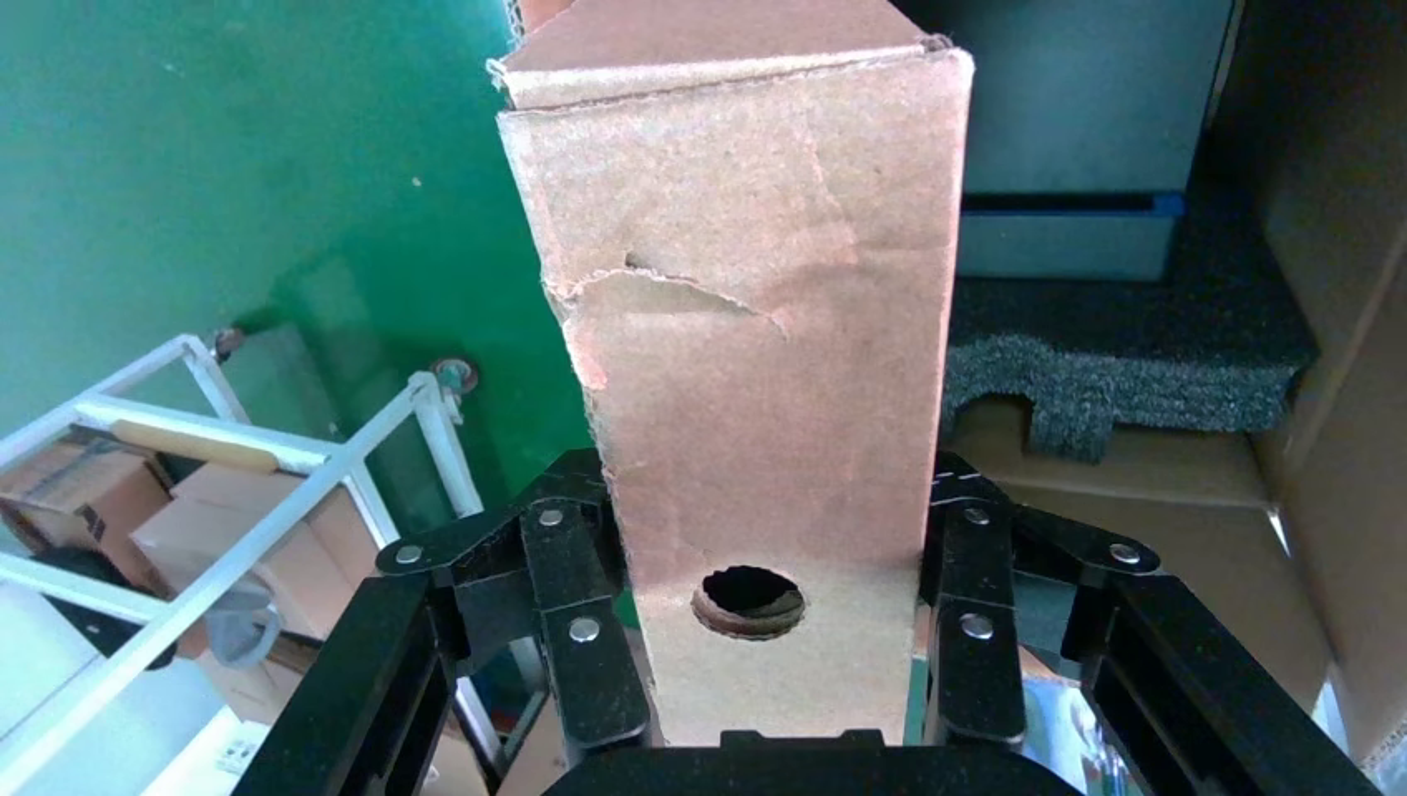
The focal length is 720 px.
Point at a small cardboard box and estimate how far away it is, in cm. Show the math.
Pixel: (80, 496)
Edges: (80, 546), (117, 443)
Apparent span = sqrt((117 - 80)^2 + (546 - 443)^2) = 109 px
Physical span ≈ 20.8 cm
Depth = focal length * physical span / apparent span = 720 * 20.8 / 109 = 137.4 cm
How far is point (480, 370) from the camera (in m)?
1.624
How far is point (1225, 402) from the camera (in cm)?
34.5
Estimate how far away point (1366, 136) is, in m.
0.316
